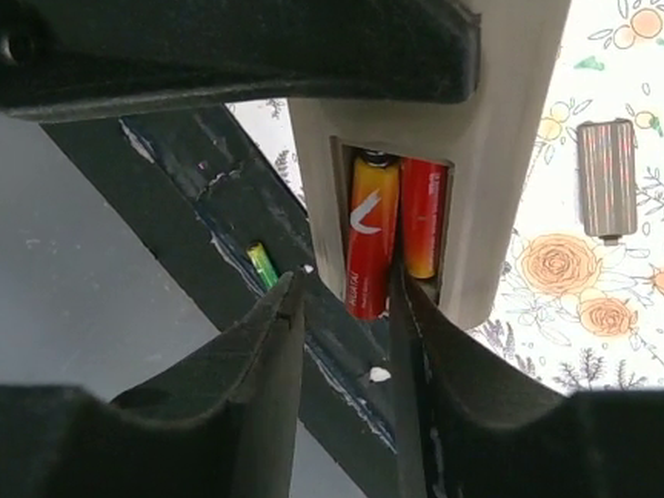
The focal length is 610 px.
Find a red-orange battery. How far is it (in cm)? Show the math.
Location: (374, 200)
Endpoints: (348, 233), (394, 237)
Size in the image = sqrt((394 - 348)^2 + (237 - 233)^2) = 46 px
Actual size ≈ 1.0 cm
Depth = focal length * actual size / size in the image = 610 * 1.0 / 46 = 13.3 cm
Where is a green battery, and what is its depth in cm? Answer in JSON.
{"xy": [257, 254], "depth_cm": 37.5}
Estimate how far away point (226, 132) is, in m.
0.342
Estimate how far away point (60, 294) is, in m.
0.462
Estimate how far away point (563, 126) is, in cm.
28.2
